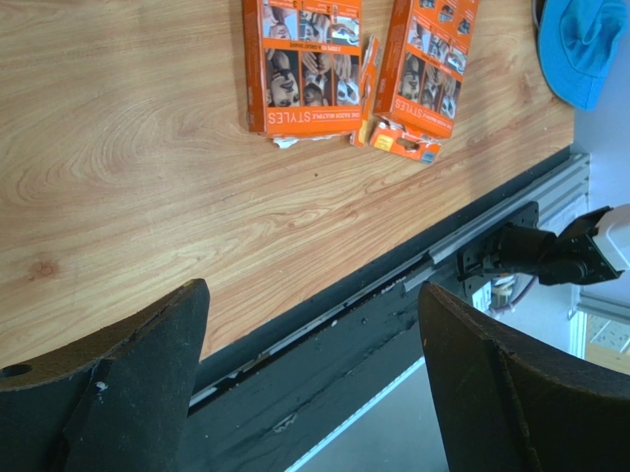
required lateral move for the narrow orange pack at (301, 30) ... left
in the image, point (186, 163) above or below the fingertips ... above
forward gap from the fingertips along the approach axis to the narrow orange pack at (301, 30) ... 23.7 cm
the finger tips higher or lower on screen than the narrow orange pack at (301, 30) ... lower
